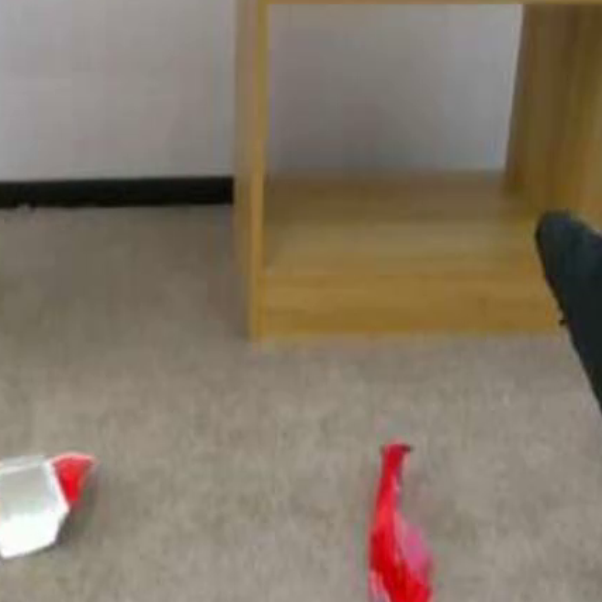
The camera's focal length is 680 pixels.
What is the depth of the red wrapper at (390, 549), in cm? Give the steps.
Real size ~ 5.7 cm
Endpoints: (370, 549), (426, 549)
Size in the image = 426 - 370 = 56 px
Distance from the camera = focal length * real size / size in the image = 680 * 5.7 / 56 = 69.2 cm
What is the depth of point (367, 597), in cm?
66.7
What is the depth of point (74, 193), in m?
1.461
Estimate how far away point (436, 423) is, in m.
0.879
